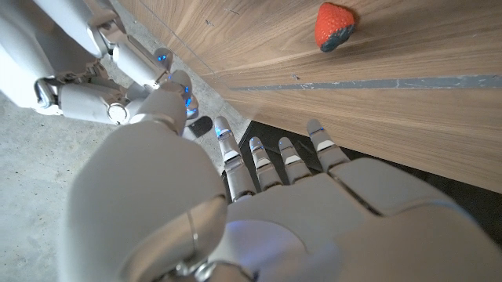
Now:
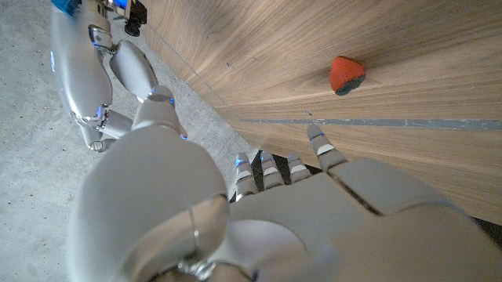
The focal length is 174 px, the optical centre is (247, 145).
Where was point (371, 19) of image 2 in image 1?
out of view
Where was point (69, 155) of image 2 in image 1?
[49, 130]
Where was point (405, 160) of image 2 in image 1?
[395, 126]
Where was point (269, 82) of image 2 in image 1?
[253, 42]
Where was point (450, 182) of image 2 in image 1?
[438, 147]
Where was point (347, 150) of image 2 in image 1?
[335, 116]
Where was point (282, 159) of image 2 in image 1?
[272, 128]
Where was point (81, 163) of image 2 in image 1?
[63, 138]
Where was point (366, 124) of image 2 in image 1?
[356, 86]
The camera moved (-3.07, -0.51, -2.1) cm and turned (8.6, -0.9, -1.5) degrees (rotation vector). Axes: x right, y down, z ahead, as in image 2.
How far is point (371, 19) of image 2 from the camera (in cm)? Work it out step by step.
Match in image 1: out of view, so can't triangulate
Depth ≈ 19.8 cm
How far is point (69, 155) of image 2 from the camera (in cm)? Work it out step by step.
Match in image 1: (49, 130)
Lens distortion: small
Without the rotation = (49, 130) rotated by (-8.6, 0.9, 1.5) degrees = (56, 151)
Shift in x = 56 - 69 = -13 px
Pixels from centre = 56 - 247 = -191 px
Depth = (focal length · move right - pixels from centre · move ahead) / shift = (174 · (-3.07) - (-191) · (-2.1)) / (-13) = (-534.18 - 401.1) / (-13) = -935.28 / (-13) = 71.9 cm
